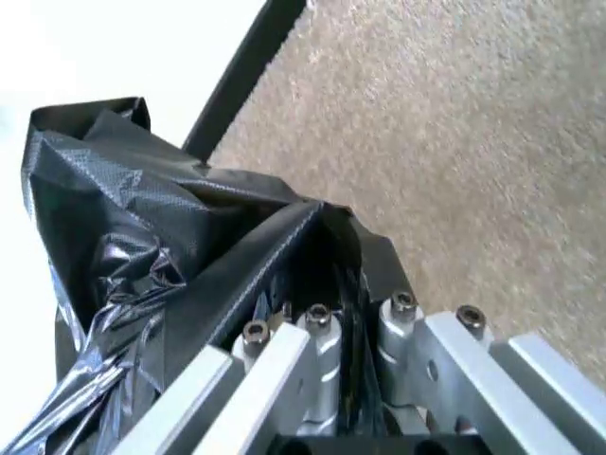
> I want to know how far the garbage bag at (x=161, y=246) is from the camera.
12.9 centimetres.
> Distance of the garbage bag at (x=161, y=246) relative to the spot at pixel (x=509, y=19)?
33.8 centimetres.
> Looking at this photo, is the spot at pixel (x=95, y=23) farther from the camera than the spot at pixel (x=509, y=256)? Answer yes or no.
Yes.
> Distance between the spot at pixel (x=189, y=220) and the spot at pixel (x=171, y=108) please
38.5 centimetres.
